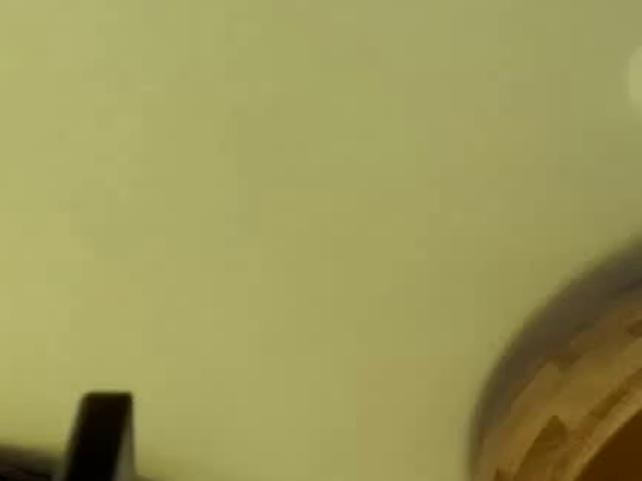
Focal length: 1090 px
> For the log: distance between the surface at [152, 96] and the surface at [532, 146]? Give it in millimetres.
233
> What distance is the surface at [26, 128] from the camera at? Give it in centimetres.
55.3
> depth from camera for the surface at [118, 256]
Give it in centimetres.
60.5
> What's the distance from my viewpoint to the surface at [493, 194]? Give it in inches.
26.4
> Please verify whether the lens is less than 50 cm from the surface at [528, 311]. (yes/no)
No.
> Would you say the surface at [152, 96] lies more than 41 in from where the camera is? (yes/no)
No.
